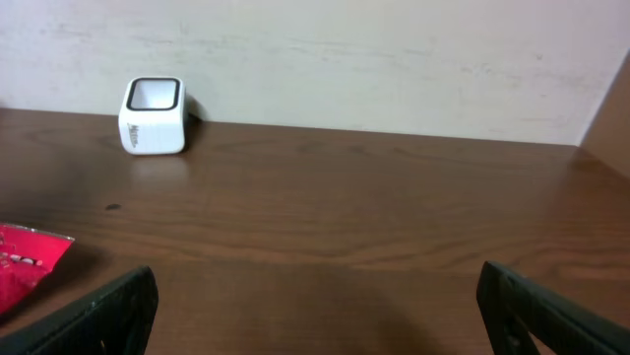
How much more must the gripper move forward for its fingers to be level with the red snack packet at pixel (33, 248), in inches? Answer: 5.3 inches.
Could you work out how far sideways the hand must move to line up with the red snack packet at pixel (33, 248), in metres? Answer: Left 0.224 metres.
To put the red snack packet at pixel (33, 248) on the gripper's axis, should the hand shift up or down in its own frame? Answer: Down.
